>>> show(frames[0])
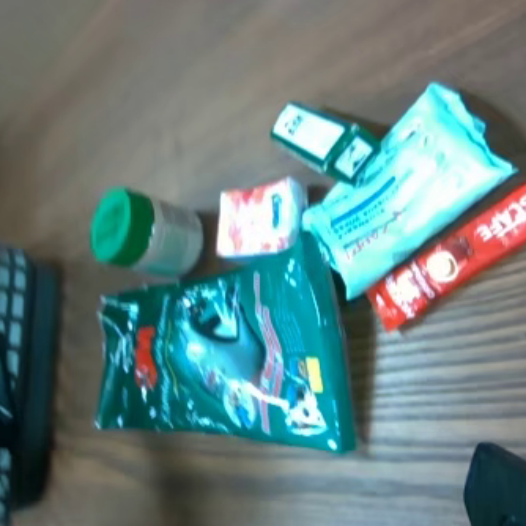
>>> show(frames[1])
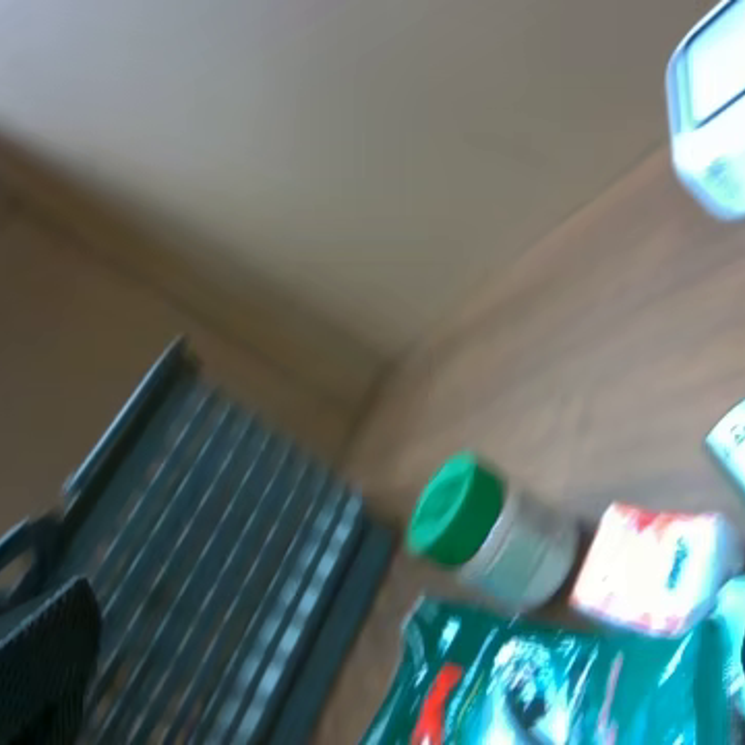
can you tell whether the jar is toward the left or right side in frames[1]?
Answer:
right
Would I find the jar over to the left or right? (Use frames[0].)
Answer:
left
